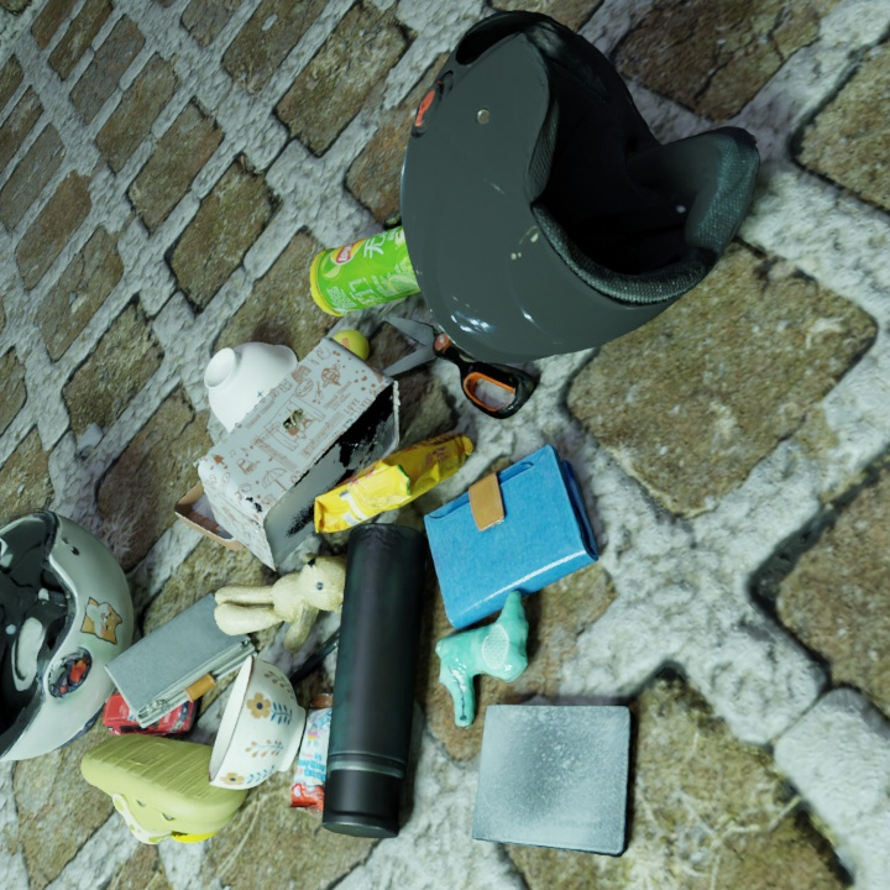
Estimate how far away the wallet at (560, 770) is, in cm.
78.6
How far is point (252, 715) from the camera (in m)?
0.94
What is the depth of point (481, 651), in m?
0.85
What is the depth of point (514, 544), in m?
0.87
